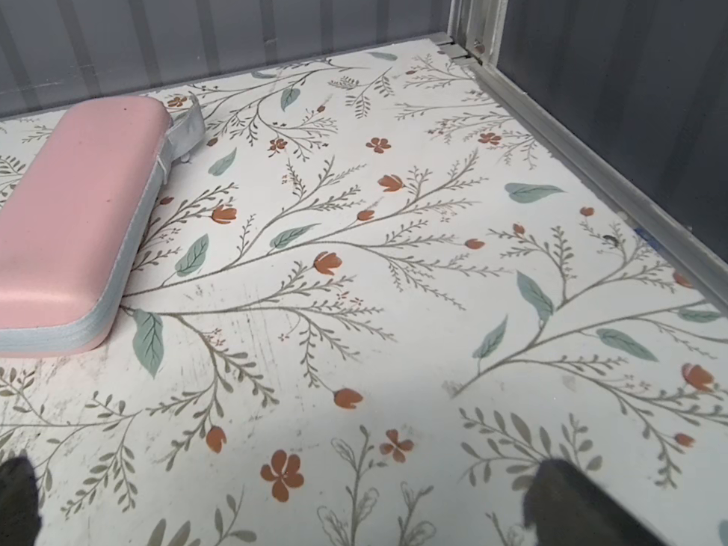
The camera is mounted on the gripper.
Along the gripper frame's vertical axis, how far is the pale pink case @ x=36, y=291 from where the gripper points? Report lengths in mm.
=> down: 46 millimeters
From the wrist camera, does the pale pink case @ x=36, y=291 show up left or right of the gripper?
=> left
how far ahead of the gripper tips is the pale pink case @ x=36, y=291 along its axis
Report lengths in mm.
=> 120 millimeters
